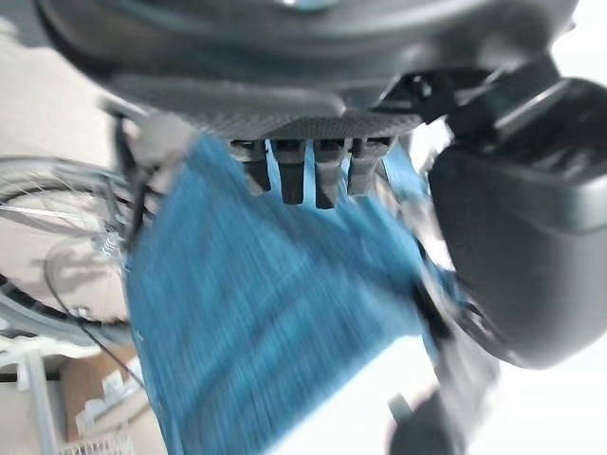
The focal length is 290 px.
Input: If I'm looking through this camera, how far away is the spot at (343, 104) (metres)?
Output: 0.063 metres
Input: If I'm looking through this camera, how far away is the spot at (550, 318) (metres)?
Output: 0.061 metres
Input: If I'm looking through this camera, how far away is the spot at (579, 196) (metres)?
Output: 0.048 metres
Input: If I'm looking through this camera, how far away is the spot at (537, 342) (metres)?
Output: 0.067 metres
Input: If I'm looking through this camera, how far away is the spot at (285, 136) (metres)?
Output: 0.086 metres
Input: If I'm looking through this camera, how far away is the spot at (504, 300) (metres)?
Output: 0.068 metres
